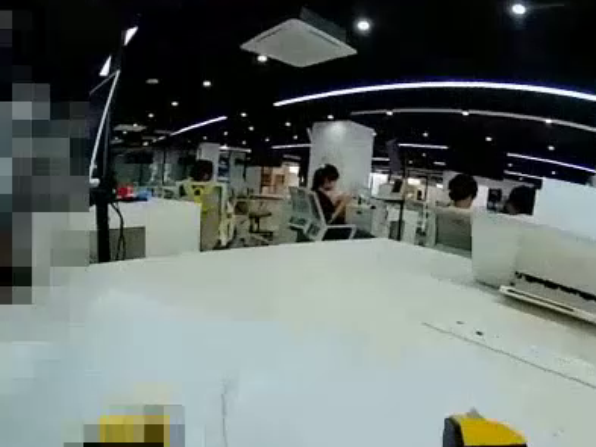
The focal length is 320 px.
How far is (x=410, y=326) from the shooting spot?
326 millimetres

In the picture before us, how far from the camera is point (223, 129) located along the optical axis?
5.153 meters

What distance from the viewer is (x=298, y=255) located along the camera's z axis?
665mm

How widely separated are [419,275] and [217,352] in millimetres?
454

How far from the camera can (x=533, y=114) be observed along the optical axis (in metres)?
3.782

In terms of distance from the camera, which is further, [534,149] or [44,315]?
[534,149]

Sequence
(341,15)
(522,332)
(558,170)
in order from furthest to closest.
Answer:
(558,170)
(341,15)
(522,332)

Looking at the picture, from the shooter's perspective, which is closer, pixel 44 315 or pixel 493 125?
pixel 44 315

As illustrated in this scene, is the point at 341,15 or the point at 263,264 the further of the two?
the point at 341,15

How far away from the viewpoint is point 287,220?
3941mm

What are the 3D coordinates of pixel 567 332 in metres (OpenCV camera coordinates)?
(0.390, 0.136, 0.315)

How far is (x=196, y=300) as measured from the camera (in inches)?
13.88

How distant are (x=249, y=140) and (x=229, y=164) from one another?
55.8cm

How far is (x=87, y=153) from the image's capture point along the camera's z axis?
566mm

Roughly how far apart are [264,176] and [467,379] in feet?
16.592

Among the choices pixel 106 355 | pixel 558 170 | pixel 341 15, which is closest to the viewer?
pixel 106 355

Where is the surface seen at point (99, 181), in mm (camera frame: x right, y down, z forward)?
(-423, -108, 587)

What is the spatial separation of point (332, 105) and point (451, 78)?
7.766 ft

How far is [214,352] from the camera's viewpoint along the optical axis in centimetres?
24.0

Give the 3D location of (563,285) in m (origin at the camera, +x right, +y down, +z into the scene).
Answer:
(0.512, 0.094, 0.448)

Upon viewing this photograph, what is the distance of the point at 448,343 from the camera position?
11.26 inches

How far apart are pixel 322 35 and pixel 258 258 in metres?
2.964

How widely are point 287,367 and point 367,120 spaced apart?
603.9 centimetres
